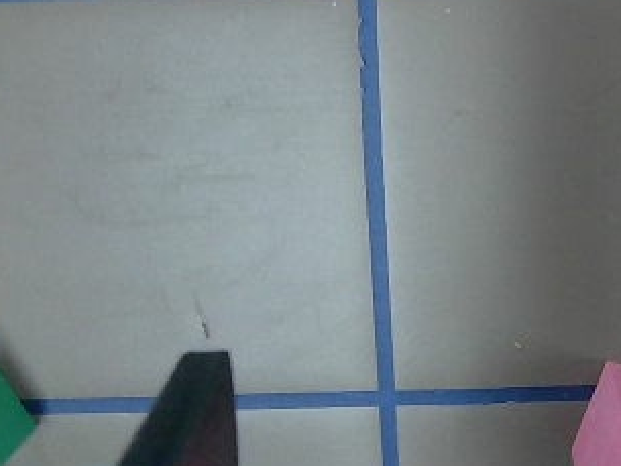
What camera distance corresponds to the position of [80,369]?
1.938 ft

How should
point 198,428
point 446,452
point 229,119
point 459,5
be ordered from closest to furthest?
point 198,428, point 459,5, point 229,119, point 446,452

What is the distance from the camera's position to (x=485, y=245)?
1.723 feet

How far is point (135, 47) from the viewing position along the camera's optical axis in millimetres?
528

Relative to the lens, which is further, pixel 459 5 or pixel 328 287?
pixel 328 287

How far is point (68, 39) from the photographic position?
1.748 ft

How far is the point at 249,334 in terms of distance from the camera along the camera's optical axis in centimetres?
56.6

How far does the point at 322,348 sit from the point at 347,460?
71 millimetres

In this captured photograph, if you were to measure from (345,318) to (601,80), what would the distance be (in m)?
0.197

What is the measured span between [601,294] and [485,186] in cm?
9.0

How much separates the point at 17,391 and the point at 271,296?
0.165 m

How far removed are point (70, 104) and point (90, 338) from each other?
0.137 meters

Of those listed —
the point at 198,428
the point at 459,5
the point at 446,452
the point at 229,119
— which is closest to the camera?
the point at 198,428

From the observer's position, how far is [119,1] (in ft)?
1.711

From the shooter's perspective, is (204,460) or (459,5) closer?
(204,460)

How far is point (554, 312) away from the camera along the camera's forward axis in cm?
53.0

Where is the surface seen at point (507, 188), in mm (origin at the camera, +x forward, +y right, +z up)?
(514, 107, 24)

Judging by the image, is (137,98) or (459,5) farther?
(137,98)

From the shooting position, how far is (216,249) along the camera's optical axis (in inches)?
21.81

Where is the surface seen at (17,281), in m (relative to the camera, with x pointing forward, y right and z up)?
(0.581, -0.166, -0.026)

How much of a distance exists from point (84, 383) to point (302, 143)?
196 millimetres

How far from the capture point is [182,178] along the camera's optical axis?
545 mm

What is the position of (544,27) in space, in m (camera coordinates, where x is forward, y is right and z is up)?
(0.484, 0.122, 0.108)
